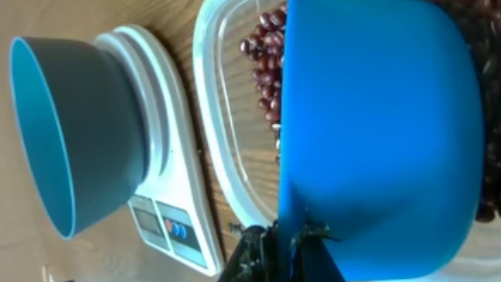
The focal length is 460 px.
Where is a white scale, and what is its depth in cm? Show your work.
Location: (170, 205)
Edge pixels: (130, 25), (182, 262)
Size in the image = sqrt((182 - 130)**2 + (262 - 25)**2) = 243 px
Real size ~ 21.8 cm
Depth = focal length * real size / size in the image = 460 * 21.8 / 243 = 41.3 cm
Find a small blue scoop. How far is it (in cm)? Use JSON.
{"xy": [383, 121], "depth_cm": 11.0}
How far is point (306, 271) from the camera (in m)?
0.072
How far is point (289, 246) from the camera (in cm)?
8.7
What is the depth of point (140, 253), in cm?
54.3
